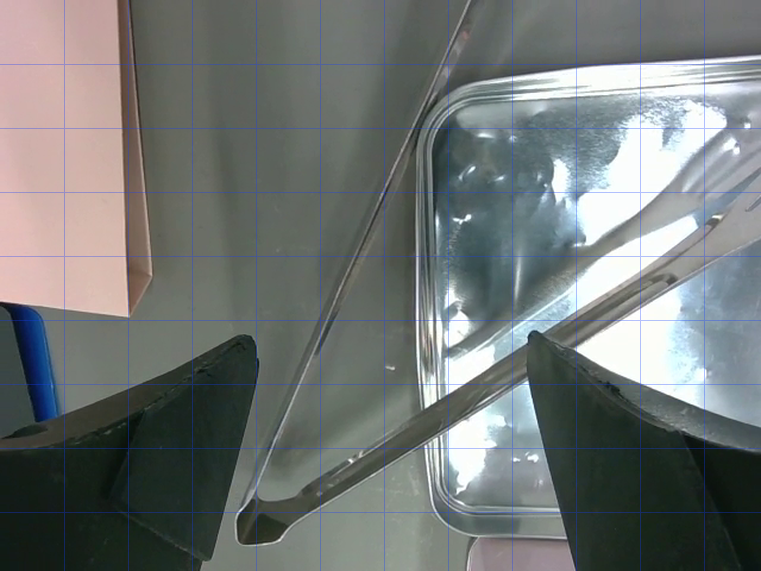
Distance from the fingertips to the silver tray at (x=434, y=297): 4 cm.
